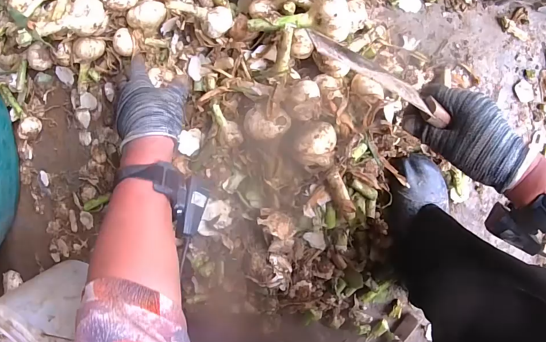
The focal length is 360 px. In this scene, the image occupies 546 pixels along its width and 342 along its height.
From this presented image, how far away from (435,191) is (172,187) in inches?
14.42

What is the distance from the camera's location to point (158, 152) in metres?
0.351

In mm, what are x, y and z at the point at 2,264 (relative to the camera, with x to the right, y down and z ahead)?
(-653, 200, 644)

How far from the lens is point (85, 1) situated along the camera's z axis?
1.296ft

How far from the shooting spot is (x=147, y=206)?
0.313m

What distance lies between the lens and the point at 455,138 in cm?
30.3

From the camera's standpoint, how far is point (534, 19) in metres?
0.440

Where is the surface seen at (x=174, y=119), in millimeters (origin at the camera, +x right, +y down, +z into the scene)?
(-109, -58, 381)

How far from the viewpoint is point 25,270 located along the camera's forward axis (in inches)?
24.89

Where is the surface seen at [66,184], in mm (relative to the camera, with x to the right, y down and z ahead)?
(-379, 14, 570)

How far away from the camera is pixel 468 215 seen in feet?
1.722

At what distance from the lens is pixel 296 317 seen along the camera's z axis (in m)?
0.582

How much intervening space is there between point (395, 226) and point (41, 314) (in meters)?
0.557

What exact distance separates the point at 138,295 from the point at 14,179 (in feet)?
1.576

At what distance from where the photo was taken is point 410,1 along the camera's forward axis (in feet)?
1.511
